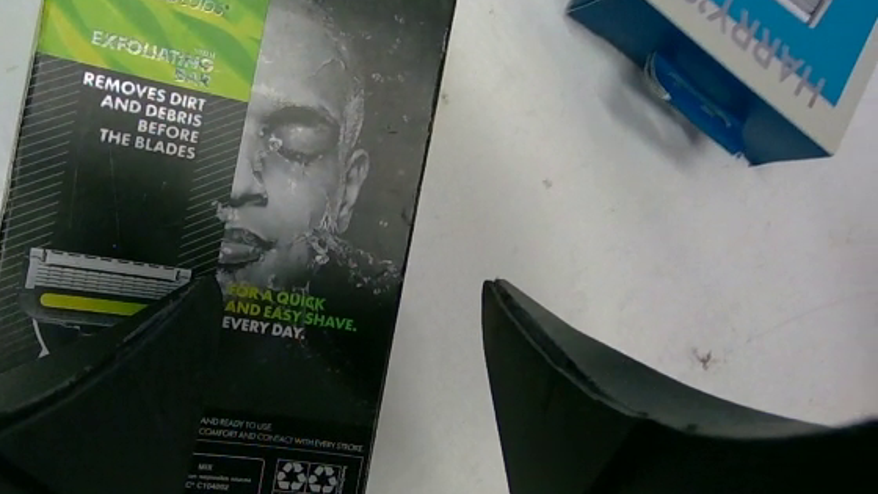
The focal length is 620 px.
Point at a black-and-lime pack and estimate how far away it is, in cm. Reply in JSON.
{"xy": [231, 94], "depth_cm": 14.2}
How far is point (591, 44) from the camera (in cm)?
23.4
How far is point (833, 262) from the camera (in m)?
0.274
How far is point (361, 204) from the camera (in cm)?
15.2
